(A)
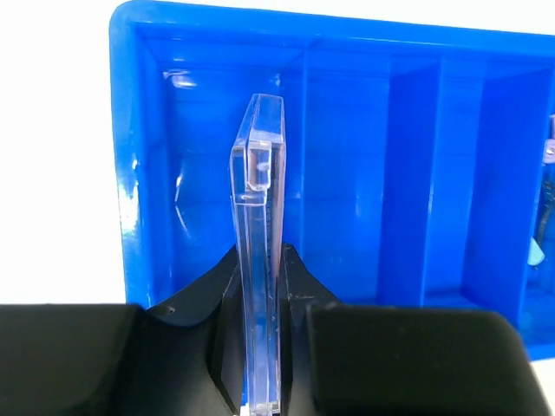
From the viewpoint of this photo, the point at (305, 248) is 10.3 inches away.
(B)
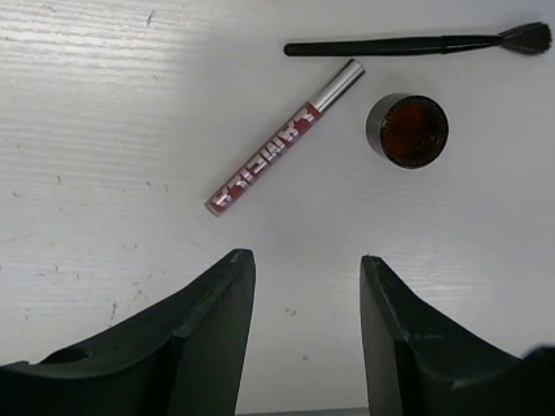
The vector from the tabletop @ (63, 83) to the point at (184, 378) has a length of 10.5 inches.
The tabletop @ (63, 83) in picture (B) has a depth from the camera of 12.1 inches.
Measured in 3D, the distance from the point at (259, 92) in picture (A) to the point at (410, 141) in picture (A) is 4.2 inches.
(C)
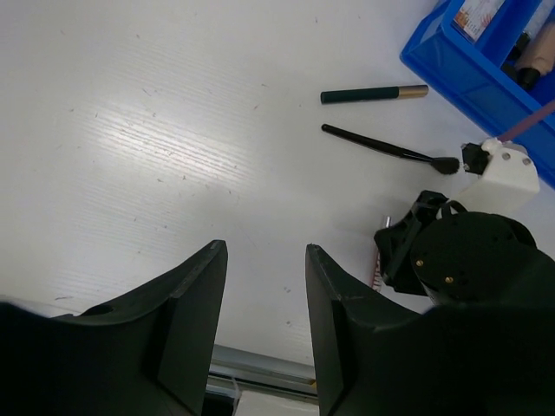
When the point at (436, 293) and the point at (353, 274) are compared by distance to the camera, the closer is the point at (436, 293).
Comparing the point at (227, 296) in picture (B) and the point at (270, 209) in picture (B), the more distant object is the point at (270, 209) in picture (B).
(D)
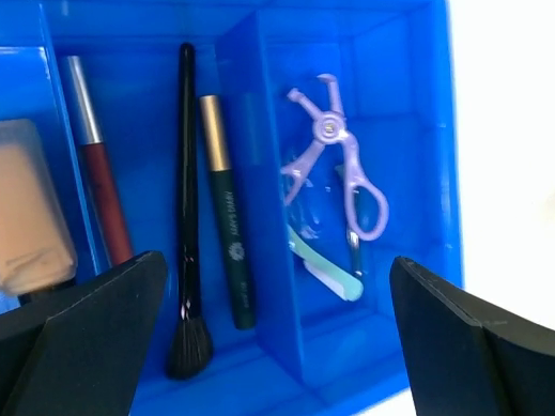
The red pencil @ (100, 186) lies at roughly 7.9 inches from the camera.
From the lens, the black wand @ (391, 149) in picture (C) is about 15.9 inches away.
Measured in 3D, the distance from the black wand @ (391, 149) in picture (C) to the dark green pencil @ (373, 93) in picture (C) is 2.7 inches.
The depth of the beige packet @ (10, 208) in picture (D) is 6.7 inches.
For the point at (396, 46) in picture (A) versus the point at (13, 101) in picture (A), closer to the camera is the point at (396, 46) in picture (A).
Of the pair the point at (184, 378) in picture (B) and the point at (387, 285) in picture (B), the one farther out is the point at (387, 285) in picture (B).
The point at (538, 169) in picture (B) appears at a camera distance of 14.4 inches.
